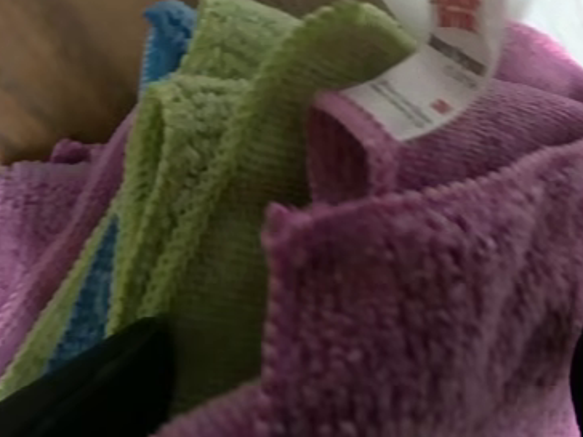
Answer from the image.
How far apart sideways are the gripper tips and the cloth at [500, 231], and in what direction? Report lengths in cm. right 2.0 cm
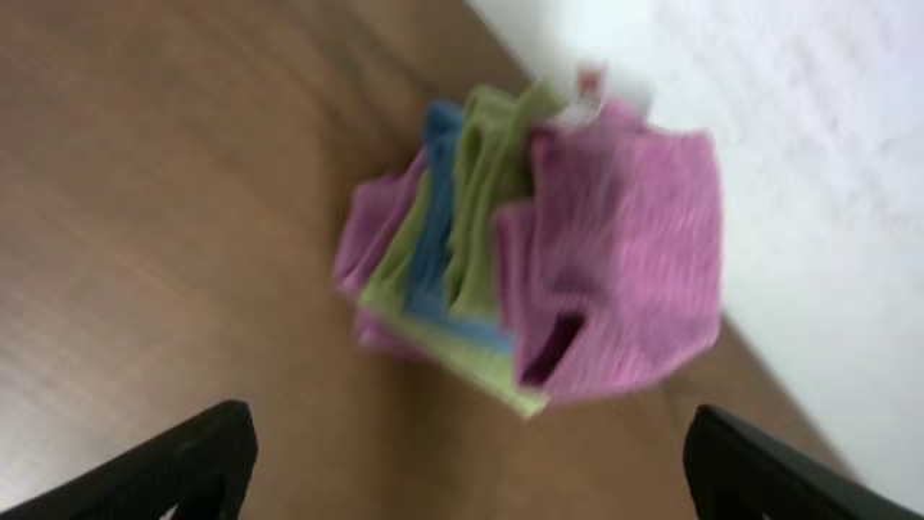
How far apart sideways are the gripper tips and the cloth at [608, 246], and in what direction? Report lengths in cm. right 6.3 cm
